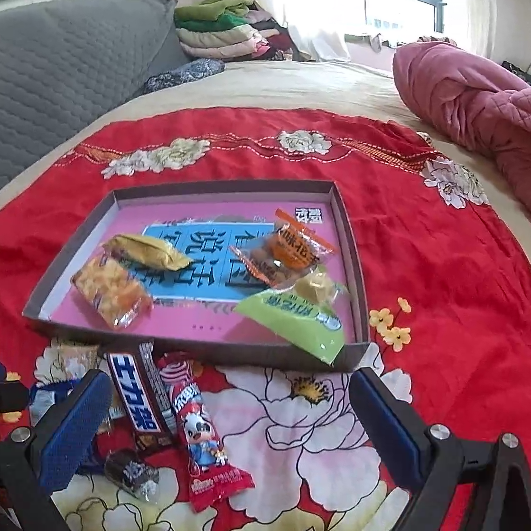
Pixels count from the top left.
To bring the green packet near (310,326) horizontally closer to the gold packet near (152,251), is moving it leftward in the image the wrong way?
A. yes
B. no
Answer: B.
If they were matching objects, which would take up fewer pixels in this wrist-camera shot, the gold packet near (152,251) or the green packet near (310,326)?
A. the gold packet
B. the green packet
Answer: A.
If the green packet near (310,326) and the gold packet near (152,251) were towed in a line straight toward the camera, would the green packet near (310,326) be in front?
A. yes
B. no
Answer: A.
Sweeping the green packet near (310,326) away from the gold packet near (152,251) means moving it which way in the image, right or left?
A. right
B. left
Answer: A.
